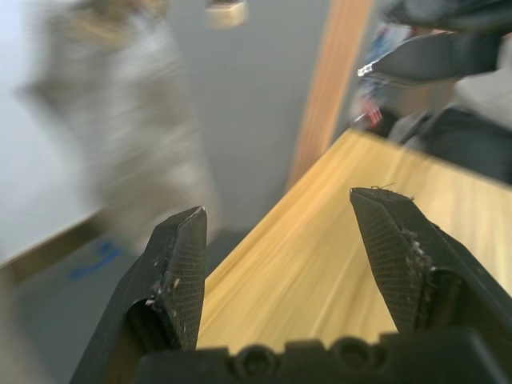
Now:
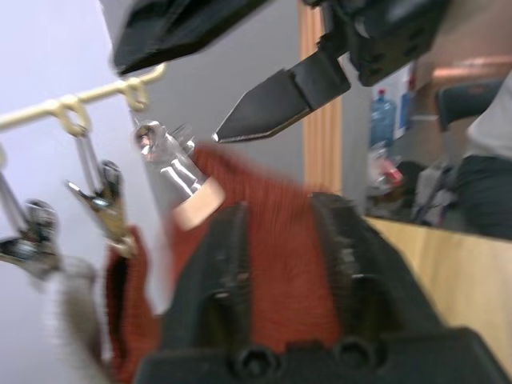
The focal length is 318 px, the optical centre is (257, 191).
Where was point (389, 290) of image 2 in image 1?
on the gripper
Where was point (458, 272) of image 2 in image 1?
[428, 184]
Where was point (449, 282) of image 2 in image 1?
[418, 191]
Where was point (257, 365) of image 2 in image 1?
on the gripper
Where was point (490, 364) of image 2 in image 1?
on the gripper
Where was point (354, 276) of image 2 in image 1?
on the gripper
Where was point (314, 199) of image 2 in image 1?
on the gripper
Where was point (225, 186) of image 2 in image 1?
moved
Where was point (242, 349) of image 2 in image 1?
on the gripper
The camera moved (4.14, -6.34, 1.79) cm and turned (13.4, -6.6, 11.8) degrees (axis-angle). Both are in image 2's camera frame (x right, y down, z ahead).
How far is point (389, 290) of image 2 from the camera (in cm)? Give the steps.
Same point in image 1: it moves with the camera, so can't triangulate
Depth ≈ 6.5 cm
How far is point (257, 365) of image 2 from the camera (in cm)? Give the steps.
Same point in image 1: it moves with the camera, so can't triangulate
Depth ≈ 5.3 cm
